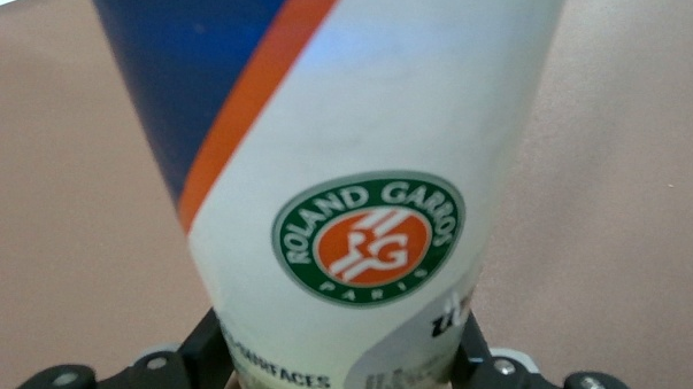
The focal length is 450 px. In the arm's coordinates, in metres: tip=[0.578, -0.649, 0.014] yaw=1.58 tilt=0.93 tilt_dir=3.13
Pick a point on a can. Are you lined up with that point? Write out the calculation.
Can: at (330, 48)
Spot straight below the gripper: (344, 352)
Gap right in the image ≈ 0.003 m
Gap up in the image ≈ -0.033 m (measured in the arm's xy plane; from this camera angle, the point appears above the landing spot)
Image right, in the arm's axes = (cos(yaw), sin(yaw)) = (cos(1.58), sin(1.58)) = (-0.009, 1.000)
Image up, in the arm's axes = (-sin(yaw), cos(yaw)) = (-1.000, -0.009)
Move = gap right · image right + gap up · image up = 0.003 · (-0.009, 1.000) + (-0.033) · (-1.000, -0.009) = (0.033, 0.003) m
Target = tip + move = (0.578, -0.649) + (0.033, 0.003) = (0.611, -0.646) m
Length of the move = √(0.033² + 0.003²) = 0.033 m
Lined up (within 0.02 m)? 0.033 ≥ 0.02, so no
